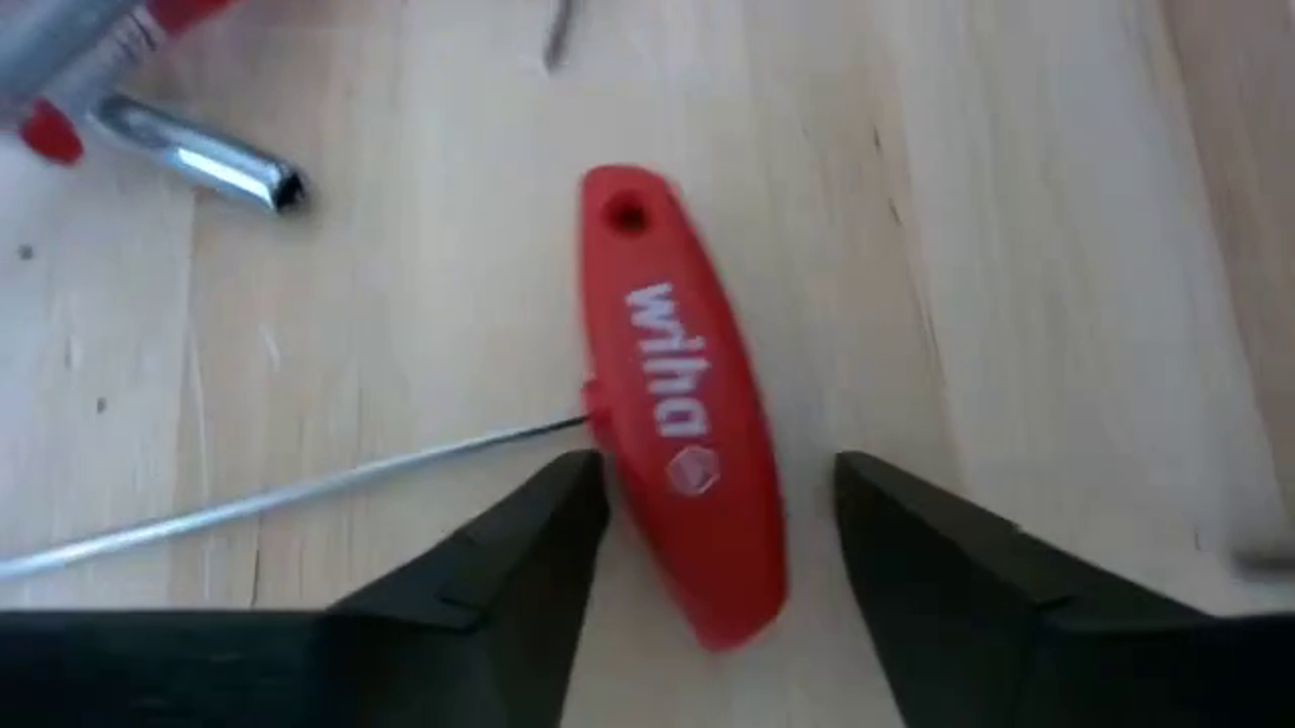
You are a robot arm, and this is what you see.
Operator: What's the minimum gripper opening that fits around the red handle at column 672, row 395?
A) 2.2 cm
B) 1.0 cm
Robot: A
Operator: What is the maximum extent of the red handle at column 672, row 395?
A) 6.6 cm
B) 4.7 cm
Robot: A
